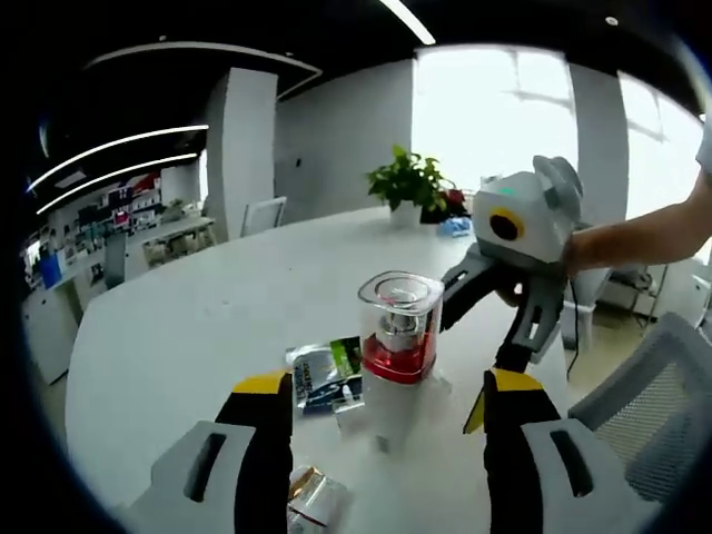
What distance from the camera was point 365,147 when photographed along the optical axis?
236.2 cm

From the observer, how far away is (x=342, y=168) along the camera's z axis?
8.441ft

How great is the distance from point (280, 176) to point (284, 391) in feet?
11.782

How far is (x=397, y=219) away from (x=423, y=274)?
491mm

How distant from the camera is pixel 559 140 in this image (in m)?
1.459

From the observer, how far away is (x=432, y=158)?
100.5cm

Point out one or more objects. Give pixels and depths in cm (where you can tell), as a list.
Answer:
- white table (189, 334): 30.3 cm
- crumpled foil packet (312, 495)
- pump bottle (398, 329): 10.8 cm

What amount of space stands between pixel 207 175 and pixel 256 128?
0.839 metres

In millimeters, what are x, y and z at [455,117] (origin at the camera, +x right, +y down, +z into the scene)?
(759, -1541, 1864)

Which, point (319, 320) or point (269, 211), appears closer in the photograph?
point (319, 320)

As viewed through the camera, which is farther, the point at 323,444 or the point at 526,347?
the point at 323,444

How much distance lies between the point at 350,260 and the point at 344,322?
288 millimetres

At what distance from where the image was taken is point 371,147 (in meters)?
2.336

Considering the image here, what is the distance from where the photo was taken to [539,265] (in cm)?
14.2

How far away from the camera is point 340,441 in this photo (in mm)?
179

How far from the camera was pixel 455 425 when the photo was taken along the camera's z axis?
0.191m

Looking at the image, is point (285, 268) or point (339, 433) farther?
point (285, 268)

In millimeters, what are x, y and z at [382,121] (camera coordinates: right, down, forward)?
(37, -1642, 2173)
